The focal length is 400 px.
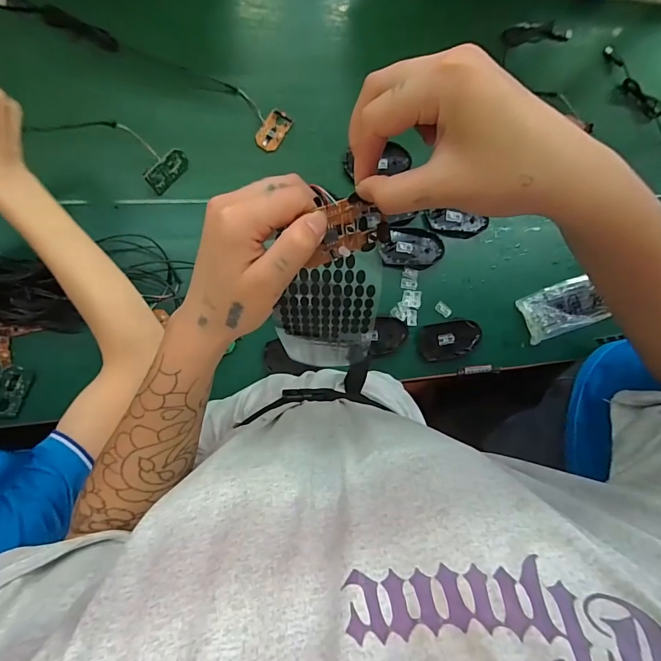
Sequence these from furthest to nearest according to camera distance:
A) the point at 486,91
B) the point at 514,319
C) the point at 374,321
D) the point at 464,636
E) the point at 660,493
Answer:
the point at 514,319 > the point at 374,321 > the point at 660,493 > the point at 486,91 > the point at 464,636

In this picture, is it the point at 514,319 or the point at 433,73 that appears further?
the point at 514,319

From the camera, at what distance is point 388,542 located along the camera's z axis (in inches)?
7.68

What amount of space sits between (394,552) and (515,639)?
0.185ft

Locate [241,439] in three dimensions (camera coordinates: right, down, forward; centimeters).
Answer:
(-6.5, 7.9, 29.3)

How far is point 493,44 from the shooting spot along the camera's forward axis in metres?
0.74

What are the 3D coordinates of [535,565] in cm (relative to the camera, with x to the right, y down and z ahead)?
(9.2, 10.6, 18.1)

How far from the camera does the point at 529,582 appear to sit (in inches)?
6.81

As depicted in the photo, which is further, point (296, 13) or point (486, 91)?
point (296, 13)

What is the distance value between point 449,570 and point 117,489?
0.789 ft

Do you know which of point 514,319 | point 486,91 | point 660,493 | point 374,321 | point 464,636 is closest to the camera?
point 464,636

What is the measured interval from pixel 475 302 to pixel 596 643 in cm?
58.9

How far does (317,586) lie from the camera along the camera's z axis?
180 millimetres

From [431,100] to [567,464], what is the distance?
2.121 feet

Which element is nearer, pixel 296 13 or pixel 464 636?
pixel 464 636

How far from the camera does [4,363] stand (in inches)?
21.03

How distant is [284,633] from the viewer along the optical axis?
0.527ft

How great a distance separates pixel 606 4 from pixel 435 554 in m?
1.13

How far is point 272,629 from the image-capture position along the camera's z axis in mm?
163

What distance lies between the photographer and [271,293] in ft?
0.78

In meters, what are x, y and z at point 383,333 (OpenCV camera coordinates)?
(0.087, 0.005, 0.658)

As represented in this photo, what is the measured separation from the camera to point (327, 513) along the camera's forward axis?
222 mm

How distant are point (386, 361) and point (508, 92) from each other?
50.4 centimetres
